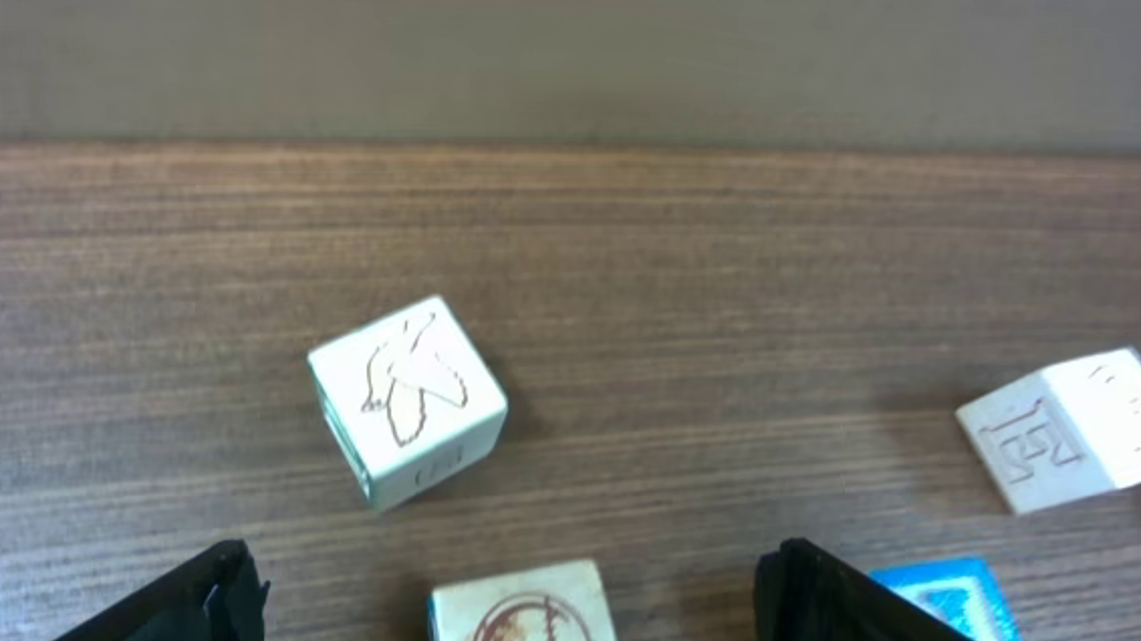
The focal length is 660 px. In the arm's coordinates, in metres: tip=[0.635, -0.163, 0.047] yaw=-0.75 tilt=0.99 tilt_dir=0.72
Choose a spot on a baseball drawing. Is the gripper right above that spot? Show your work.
Baseball drawing: at (523, 639)
Where the gripper would land: (493, 601)
Error right in the image: about 0.005 m
Error up in the image: about -0.007 m
Image right, in the arm's axes = (cos(yaw), sin(yaw)) = (cos(-0.75), sin(-0.75)) = (0.732, -0.682)
Image up, in the arm's axes = (-sin(yaw), cos(yaw)) = (0.682, 0.732)
Move = error right * image right + error up * image up = 0.005 * (0.732, -0.682) + (-0.007) * (0.682, 0.732) = (-0.001, -0.009) m
New position = tip + move = (0.635, -0.163) + (-0.001, -0.009) = (0.634, -0.172) m
Length of the move = sqrt((-0.001)^2 + (-0.009)^2) = 0.009 m
Lined up (within 0.02 m)? 0.009 < 0.02, so yes
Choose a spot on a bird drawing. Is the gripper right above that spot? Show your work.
Bird drawing: at (410, 400)
Where the gripper would land: (493, 601)
Error right in the image: about -0.018 m
Error up in the image: about 0.037 m
Image right, in the arm's axes = (cos(yaw), sin(yaw)) = (cos(-0.75), sin(-0.75)) = (0.732, -0.682)
Image up, in the arm's axes = (-sin(yaw), cos(yaw)) = (0.682, 0.732)
Move = error right * image right + error up * image up = -0.018 * (0.732, -0.682) + 0.037 * (0.682, 0.732) = (0.012, 0.039) m
New position = tip + move = (0.635, -0.163) + (0.012, 0.039) = (0.647, -0.124) m
Length of the move = sqrt(0.012^2 + 0.039^2) = 0.041 m
Lined up (within 0.02 m)? 0.041 >= 0.02, so no
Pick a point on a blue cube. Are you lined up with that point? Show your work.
Blue cube: at (954, 597)
Where the gripper would land: (493, 601)
Error right in the image: about 0.090 m
Error up in the image: about 0.003 m
Image right, in the arm's axes = (cos(yaw), sin(yaw)) = (cos(-0.75), sin(-0.75)) = (0.732, -0.682)
Image up, in the arm's axes = (-sin(yaw), cos(yaw)) = (0.682, 0.732)
Move = error right * image right + error up * image up = 0.090 * (0.732, -0.682) + 0.003 * (0.682, 0.732) = (0.068, -0.059) m
New position = tip + move = (0.635, -0.163) + (0.068, -0.059) = (0.703, -0.222) m
Length of the move = sqrt(0.068^2 + (-0.059)^2) = 0.090 m
Lined up (within 0.02 m)? 0.090 >= 0.02, so no
